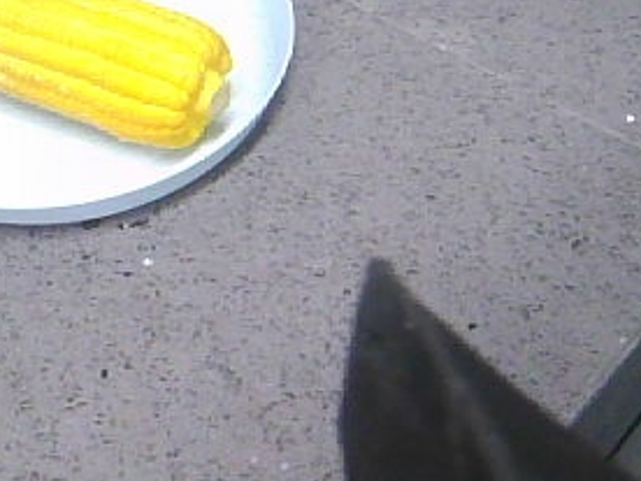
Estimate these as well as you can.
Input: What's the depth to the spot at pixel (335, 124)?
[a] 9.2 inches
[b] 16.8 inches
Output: b
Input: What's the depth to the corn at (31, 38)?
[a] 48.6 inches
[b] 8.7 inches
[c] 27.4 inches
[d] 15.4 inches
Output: d
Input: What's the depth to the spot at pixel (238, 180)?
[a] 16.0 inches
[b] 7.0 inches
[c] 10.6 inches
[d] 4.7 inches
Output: a
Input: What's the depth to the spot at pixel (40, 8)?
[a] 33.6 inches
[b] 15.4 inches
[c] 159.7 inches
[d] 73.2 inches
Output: b
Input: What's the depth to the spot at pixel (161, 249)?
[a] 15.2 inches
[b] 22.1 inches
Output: a
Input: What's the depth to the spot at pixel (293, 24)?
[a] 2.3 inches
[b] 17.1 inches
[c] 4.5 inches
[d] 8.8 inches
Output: b
